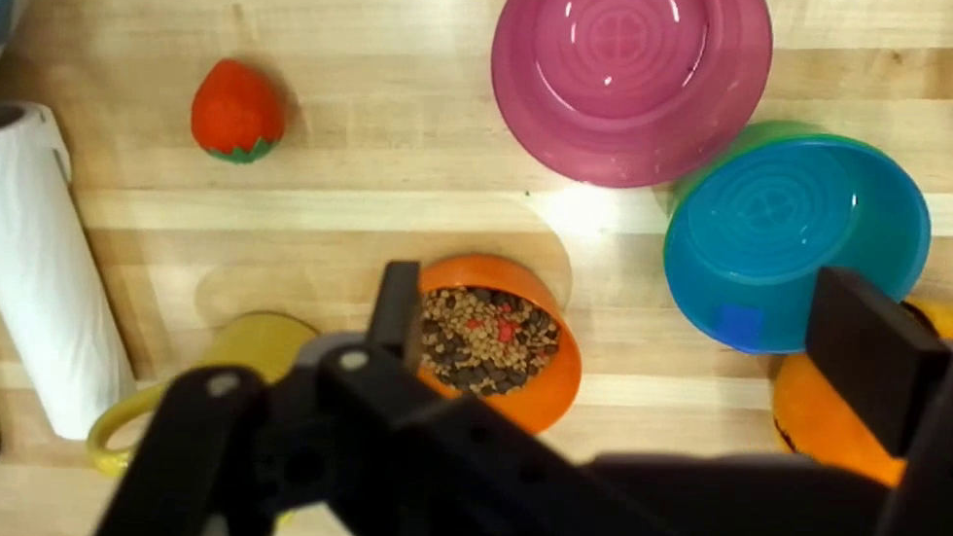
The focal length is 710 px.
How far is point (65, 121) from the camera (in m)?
0.395
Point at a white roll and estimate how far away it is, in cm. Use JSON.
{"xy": [28, 252], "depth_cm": 38.9}
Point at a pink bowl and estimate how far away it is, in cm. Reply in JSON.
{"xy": [627, 48], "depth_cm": 34.6}
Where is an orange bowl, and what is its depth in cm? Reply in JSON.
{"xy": [544, 382], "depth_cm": 43.1}
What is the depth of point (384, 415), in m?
0.098
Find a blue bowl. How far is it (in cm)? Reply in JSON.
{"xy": [767, 207], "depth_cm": 38.3}
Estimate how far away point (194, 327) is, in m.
0.464
